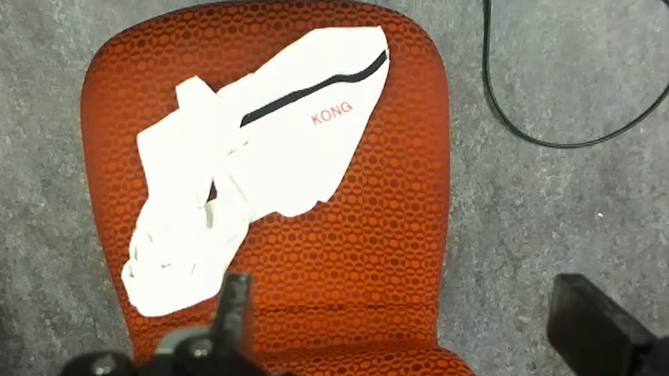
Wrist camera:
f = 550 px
Prompt: I need to know which is nearer the camera, the surface at (380, 293) or the surface at (579, 330).
Response: the surface at (579, 330)

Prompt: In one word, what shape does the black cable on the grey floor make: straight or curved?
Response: Curved

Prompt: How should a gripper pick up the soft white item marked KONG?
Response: Pinch a fold of the fabric firmly and lift slowly, so any loose parts don't snag.

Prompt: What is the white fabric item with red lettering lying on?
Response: An orange patterned chair

Prompt: How far does the surface at (540, 90) lie from the point of view of this shot?
Response: 124.5 centimeters

